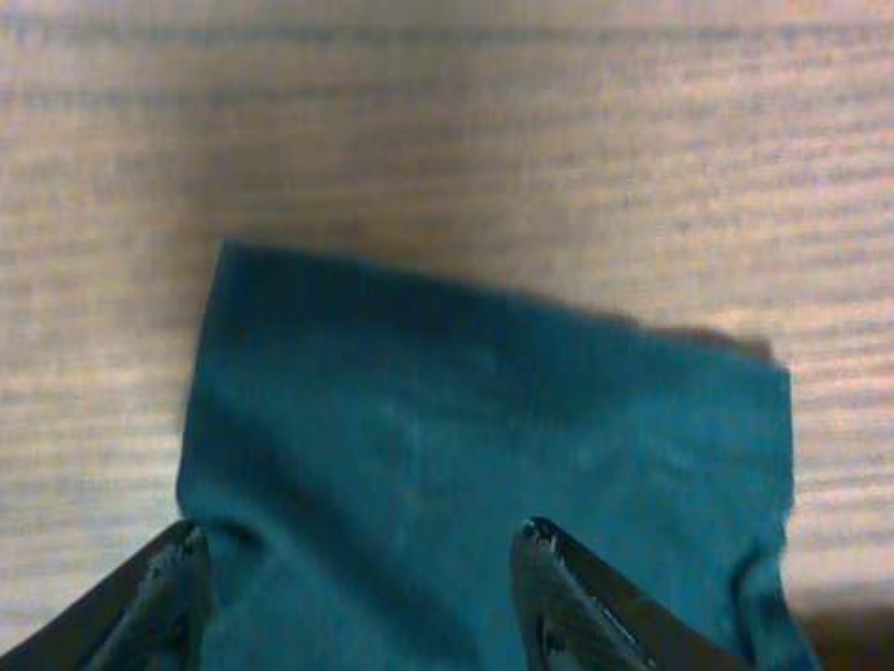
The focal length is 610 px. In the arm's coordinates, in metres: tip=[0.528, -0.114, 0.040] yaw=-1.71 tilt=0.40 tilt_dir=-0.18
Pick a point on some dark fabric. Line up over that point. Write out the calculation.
Dark fabric: pixel (421, 410)
Where the gripper would land: (354, 470)
Error right in the image: about 0.015 m
Error up in the image: about 0.014 m
Image right, in the arm's axes = (cos(yaw), sin(yaw)) = (cos(-1.71), sin(-1.71)) = (-0.139, -0.990)
Image up, in the arm's axes = (-sin(yaw), cos(yaw)) = (0.990, -0.139)
Move = error right * image right + error up * image up = 0.015 * (-0.139, -0.990) + 0.014 * (0.990, -0.139) = (0.012, -0.017) m
Goal = tip + move = (0.528, -0.114) + (0.012, -0.017) = (0.540, -0.131) m
Distance to move = sqrt(0.012^2 + (-0.017)^2) = 0.021 m
Already lined up (within 0.02 m)? 0.021 >= 0.02, so no
